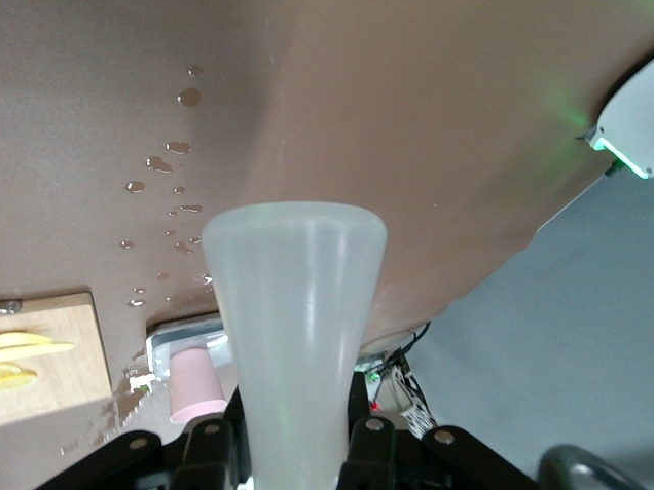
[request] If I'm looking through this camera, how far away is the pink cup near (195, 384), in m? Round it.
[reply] 0.53m
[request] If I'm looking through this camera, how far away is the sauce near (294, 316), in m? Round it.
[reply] 0.12m
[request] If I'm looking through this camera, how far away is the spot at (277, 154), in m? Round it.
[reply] 0.37m
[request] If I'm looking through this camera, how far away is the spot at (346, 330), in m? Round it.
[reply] 0.12m
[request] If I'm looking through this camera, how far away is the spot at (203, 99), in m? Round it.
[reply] 0.29m
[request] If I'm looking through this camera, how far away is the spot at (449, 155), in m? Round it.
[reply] 0.47m
